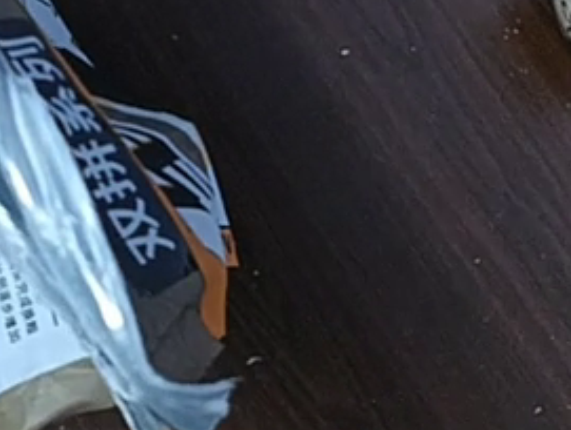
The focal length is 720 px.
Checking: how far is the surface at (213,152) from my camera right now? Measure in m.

0.412 m

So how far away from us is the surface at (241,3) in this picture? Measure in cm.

44.5 cm

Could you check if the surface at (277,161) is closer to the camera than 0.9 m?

Yes

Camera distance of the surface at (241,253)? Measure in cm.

40.0 cm

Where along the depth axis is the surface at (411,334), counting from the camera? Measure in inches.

16.7 in

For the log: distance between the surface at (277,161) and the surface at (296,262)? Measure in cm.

6.1 cm

